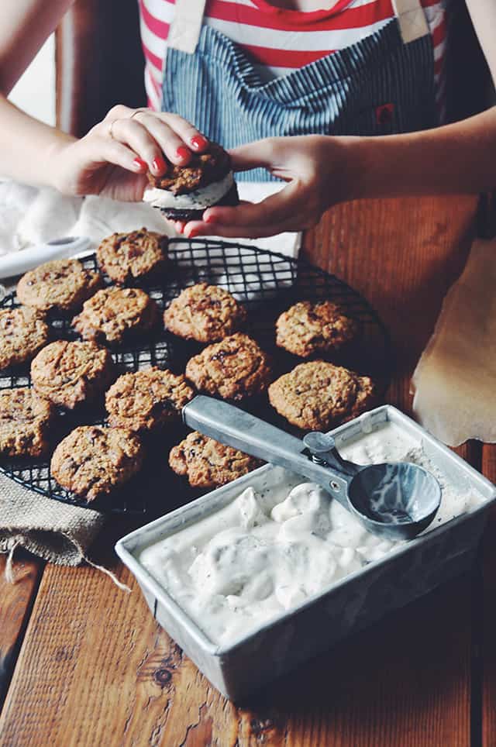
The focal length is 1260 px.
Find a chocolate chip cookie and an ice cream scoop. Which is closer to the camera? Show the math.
Chocolate chip cookie: at (320, 395), depth ≈ 97.7 cm
Ice cream scoop: at (325, 466), depth ≈ 83.4 cm
Comparison: 83.4 < 97.7
Closer: ice cream scoop
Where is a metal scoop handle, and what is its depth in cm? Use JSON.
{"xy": [266, 442], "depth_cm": 85.7}
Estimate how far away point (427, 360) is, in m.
1.035
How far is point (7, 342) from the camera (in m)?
1.053
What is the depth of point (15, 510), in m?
0.934
